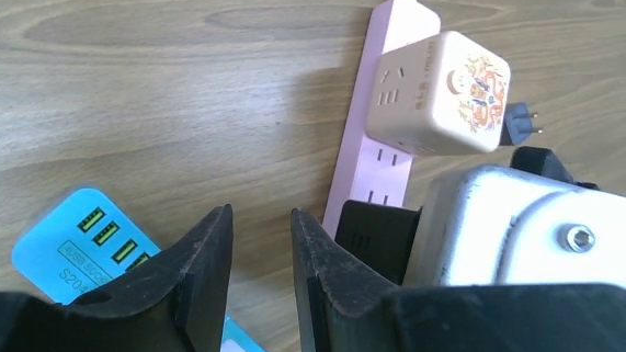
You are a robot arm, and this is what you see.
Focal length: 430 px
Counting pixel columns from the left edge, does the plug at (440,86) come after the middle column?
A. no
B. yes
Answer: B
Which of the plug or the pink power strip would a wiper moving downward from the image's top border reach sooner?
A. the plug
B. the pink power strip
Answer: A
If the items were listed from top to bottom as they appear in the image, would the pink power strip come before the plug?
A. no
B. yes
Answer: A
